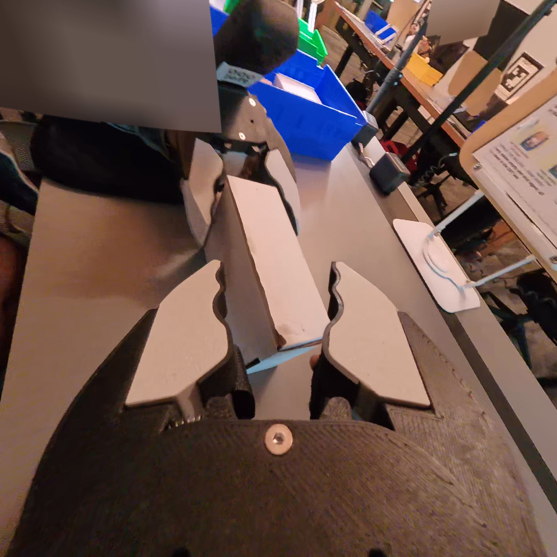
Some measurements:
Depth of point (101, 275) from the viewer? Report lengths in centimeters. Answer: 22.4
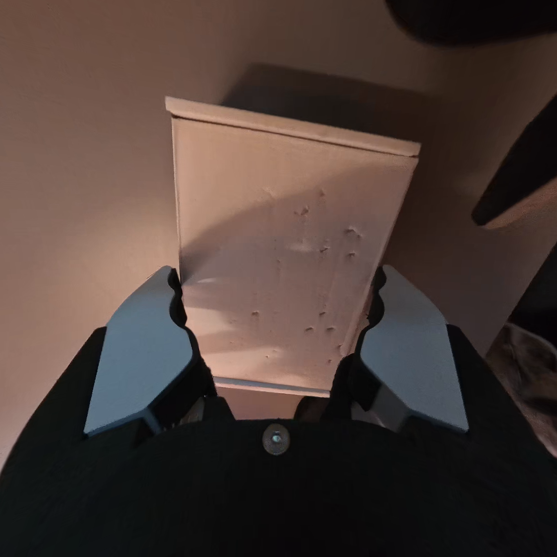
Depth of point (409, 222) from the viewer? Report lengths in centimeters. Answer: 16.9
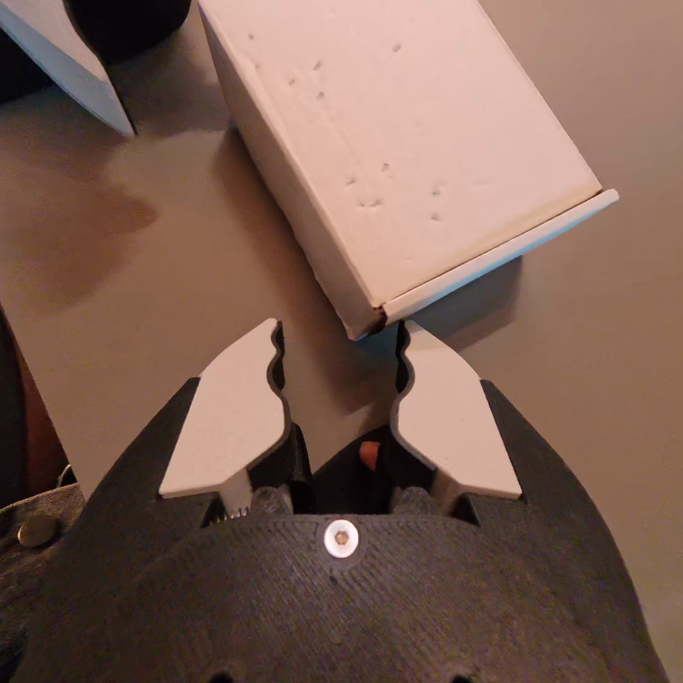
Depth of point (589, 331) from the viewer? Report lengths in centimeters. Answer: 15.8
